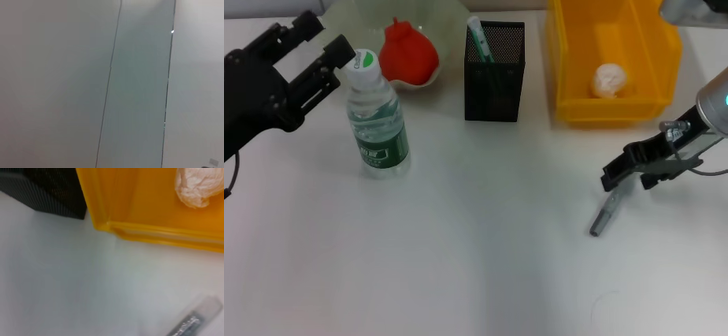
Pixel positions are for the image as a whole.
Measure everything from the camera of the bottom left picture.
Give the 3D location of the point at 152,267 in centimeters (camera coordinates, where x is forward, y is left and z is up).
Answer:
(22.4, -4.1, -1.6)

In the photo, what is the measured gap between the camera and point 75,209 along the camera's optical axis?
9.15 inches

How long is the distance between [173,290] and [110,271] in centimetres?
7.0

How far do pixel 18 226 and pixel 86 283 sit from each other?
122 millimetres

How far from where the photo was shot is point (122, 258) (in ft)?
0.769

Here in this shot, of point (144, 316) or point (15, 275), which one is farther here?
point (15, 275)

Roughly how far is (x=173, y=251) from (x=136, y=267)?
0.137 ft

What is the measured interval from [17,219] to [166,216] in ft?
0.626

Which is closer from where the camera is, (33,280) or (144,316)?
(144,316)

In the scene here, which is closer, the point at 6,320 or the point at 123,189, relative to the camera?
the point at 123,189

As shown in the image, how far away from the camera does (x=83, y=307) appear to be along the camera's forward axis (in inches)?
9.36

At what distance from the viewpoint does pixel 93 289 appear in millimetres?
238

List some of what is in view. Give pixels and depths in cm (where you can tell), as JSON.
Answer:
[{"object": "paper ball", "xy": [196, 185], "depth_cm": 18.9}, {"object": "grey art knife", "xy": [194, 322], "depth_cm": 19.9}, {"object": "yellow trash can", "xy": [132, 199], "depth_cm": 23.5}, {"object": "black mesh pen holder", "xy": [45, 192]}]

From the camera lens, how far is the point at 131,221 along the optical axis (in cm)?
23.2

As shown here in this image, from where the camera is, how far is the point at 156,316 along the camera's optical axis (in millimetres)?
215

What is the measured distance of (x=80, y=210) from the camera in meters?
0.243

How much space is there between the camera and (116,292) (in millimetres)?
230

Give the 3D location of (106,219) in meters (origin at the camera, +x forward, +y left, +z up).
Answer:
(0.178, 0.007, 0.028)
